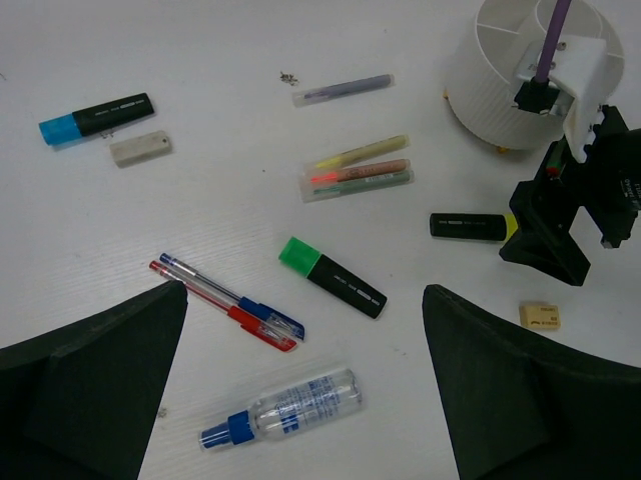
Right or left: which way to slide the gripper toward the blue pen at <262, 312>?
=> left
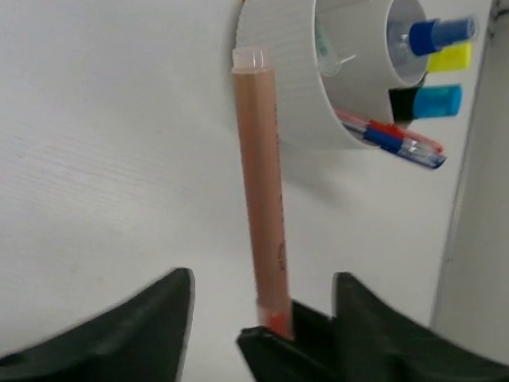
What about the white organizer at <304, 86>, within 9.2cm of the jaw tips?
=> no
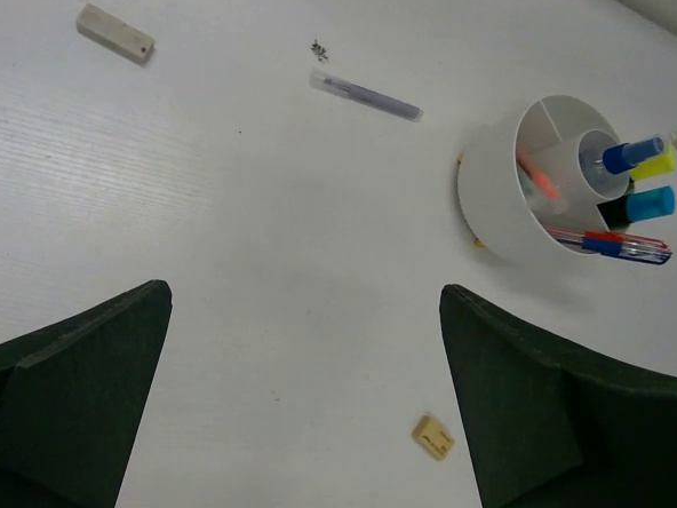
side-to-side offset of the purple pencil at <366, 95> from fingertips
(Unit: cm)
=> 4.9cm to the right
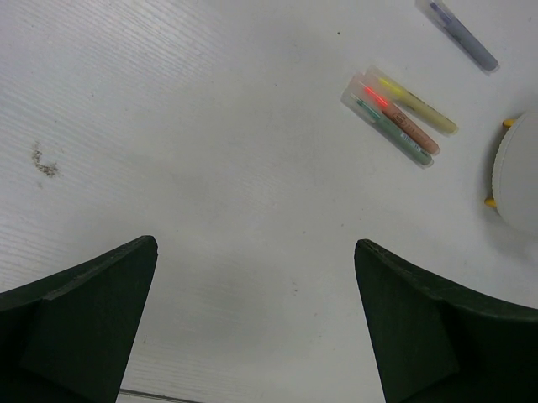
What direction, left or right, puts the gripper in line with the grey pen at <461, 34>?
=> right
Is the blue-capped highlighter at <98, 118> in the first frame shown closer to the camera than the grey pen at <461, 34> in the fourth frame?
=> no
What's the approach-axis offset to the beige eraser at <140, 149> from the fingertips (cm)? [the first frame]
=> approximately 23.0cm
